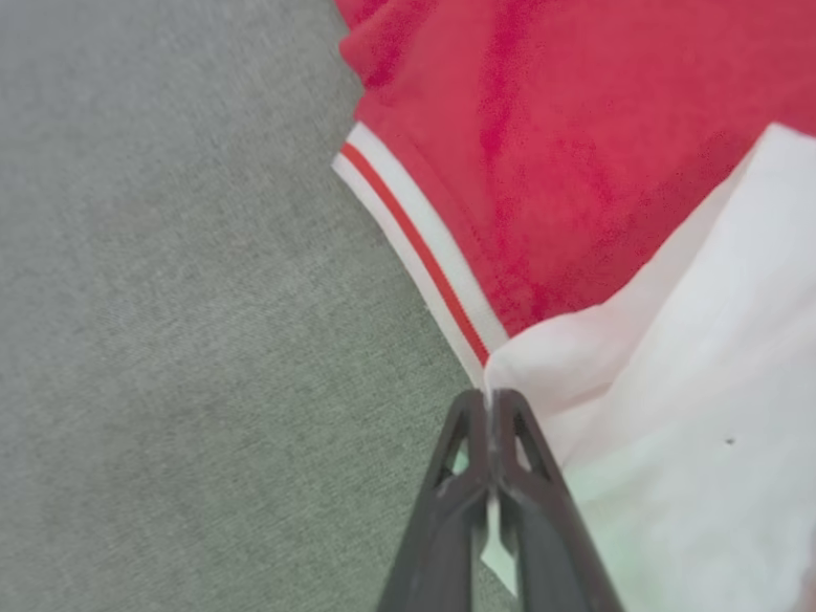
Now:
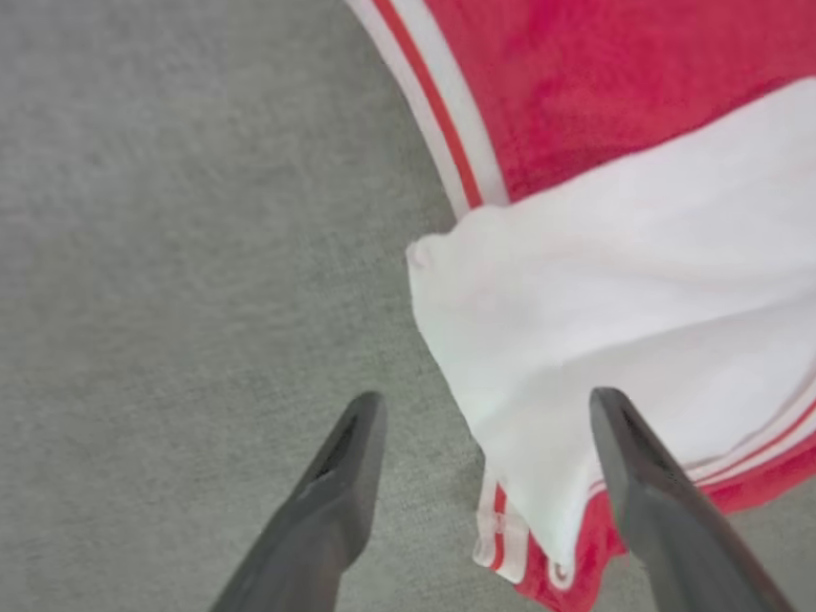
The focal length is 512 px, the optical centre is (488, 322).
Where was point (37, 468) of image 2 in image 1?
out of view
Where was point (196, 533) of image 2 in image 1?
out of view
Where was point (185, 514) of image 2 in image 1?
out of view
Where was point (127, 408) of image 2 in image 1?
out of view
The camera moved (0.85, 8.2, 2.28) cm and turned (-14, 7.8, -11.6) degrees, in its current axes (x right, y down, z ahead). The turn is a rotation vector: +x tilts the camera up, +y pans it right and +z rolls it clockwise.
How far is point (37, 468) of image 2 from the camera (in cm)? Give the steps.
Match in image 1: out of view, so can't triangulate
Depth by eye ≈ 15.7 cm
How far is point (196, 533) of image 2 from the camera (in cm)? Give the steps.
Match in image 1: out of view, so can't triangulate
Depth by eye ≈ 16.5 cm
